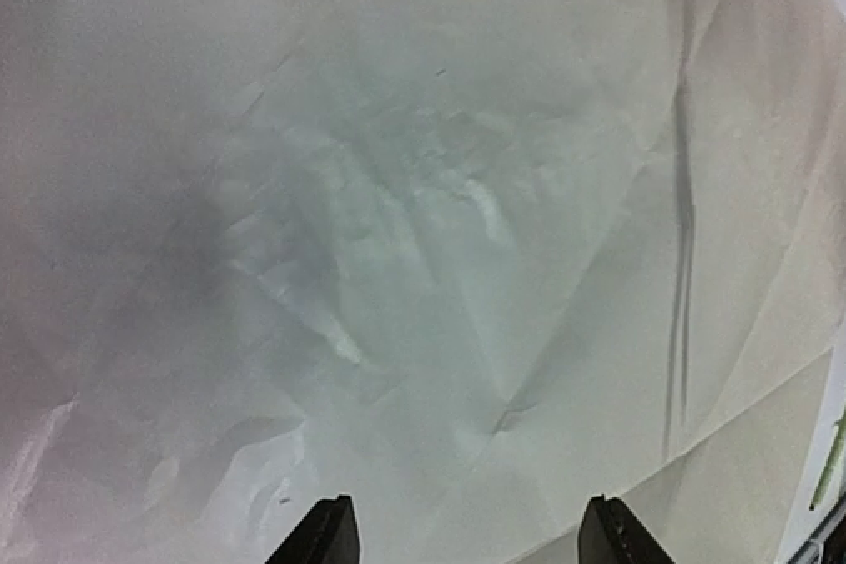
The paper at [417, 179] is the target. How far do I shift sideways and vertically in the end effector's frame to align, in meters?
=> left: 0.018 m / up: 0.029 m
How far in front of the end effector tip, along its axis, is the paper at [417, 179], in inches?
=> about 3.9 in
